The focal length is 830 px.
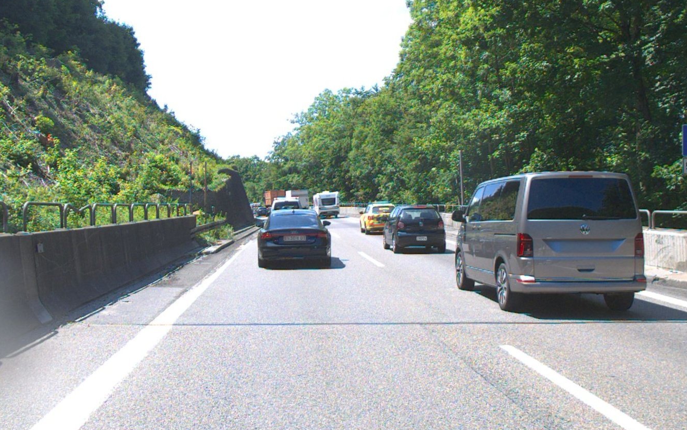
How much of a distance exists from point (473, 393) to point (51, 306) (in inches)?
258

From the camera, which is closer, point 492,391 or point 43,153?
point 492,391

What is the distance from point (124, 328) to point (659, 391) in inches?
251

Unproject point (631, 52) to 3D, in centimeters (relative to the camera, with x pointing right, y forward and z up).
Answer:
(909, 2683, 488)

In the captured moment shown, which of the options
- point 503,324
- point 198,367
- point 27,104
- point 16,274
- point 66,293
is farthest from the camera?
point 27,104

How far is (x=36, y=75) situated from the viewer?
167ft

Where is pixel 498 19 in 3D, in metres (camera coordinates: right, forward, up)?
(5.55, 30.08, 6.67)

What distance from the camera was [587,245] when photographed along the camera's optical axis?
1119 cm

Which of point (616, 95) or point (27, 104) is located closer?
point (616, 95)

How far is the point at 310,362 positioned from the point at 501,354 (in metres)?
2.03

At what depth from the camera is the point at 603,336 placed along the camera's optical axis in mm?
10050

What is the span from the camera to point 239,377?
297 inches

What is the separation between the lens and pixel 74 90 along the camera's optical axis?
169ft

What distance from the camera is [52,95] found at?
47.0m

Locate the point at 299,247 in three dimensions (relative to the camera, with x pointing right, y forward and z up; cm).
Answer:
(-105, 2002, -75)

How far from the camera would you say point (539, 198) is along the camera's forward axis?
1129 cm

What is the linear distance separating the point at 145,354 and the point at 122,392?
186cm

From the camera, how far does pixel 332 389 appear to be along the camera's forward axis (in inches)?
279

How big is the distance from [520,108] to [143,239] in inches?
1053

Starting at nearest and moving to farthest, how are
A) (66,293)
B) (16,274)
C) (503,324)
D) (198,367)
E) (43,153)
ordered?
(198,367), (16,274), (503,324), (66,293), (43,153)

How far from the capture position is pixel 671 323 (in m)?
11.0

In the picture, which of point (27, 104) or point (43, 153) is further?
point (27, 104)

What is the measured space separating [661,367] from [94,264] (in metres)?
9.47
